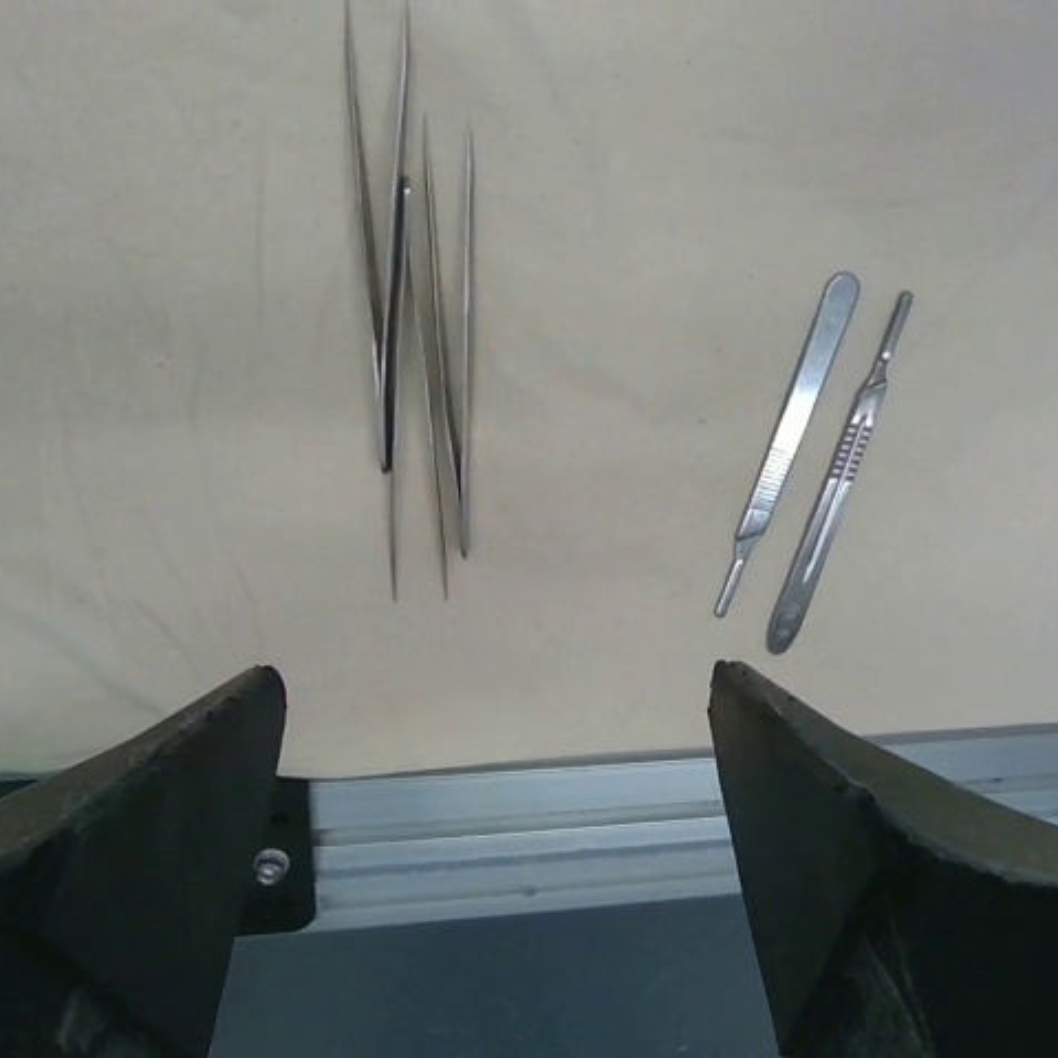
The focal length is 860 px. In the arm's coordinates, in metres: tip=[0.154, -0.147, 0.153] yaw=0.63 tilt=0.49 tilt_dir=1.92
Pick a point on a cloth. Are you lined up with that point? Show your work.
Cloth: at (93, 203)
Where the gripper would land: (449, 455)
Offset right in the picture ≈ -0.096 m
Offset up in the picture ≈ 0.077 m
Picture right, in the arm's axes = (cos(yaw), sin(yaw)) = (cos(0.63), sin(0.63)) = (0.808, 0.589)
Picture up, in the arm's axes = (-sin(yaw), cos(yaw)) = (-0.589, 0.808)
Move = offset right · picture right + offset up · picture up = -0.096 · (0.808, 0.589) + 0.077 · (-0.589, 0.808) = (-0.123, 0.006) m
New position = tip + move = (0.154, -0.147) + (-0.123, 0.006) = (0.031, -0.141) m
Length of the move = √((-0.123)² + 0.006²) = 0.123 m
Lined up (within 0.02 m)? 0.123 ≥ 0.02, so no
